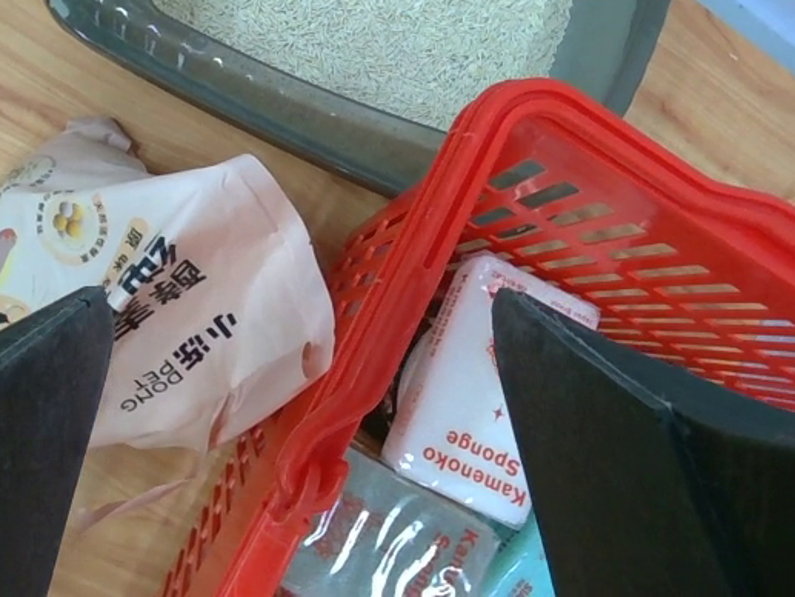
**Which border of the image, right or left, is farther from the red basket at (735,290)?**
left

**If this photo were rotated 360 degrees, which side would the red basket at (735,290) be on, right or left?**
right

